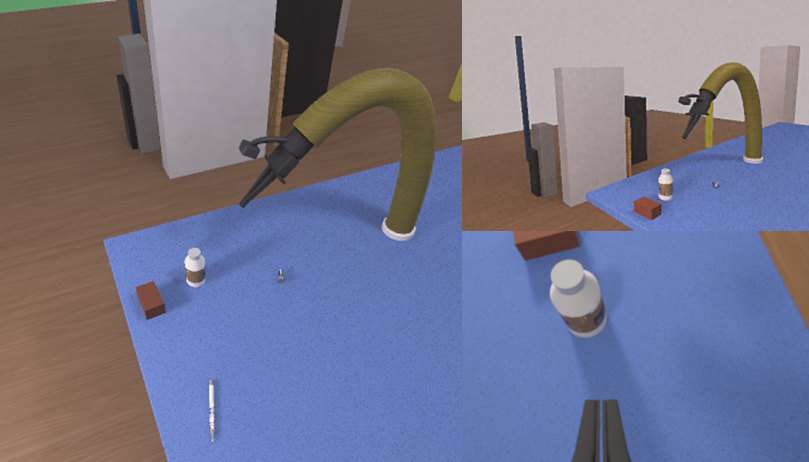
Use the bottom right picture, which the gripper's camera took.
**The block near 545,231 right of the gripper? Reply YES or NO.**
NO

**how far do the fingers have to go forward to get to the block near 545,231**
27.6 cm

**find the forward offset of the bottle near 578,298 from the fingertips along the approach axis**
15.6 cm

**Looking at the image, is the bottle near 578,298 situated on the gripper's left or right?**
left

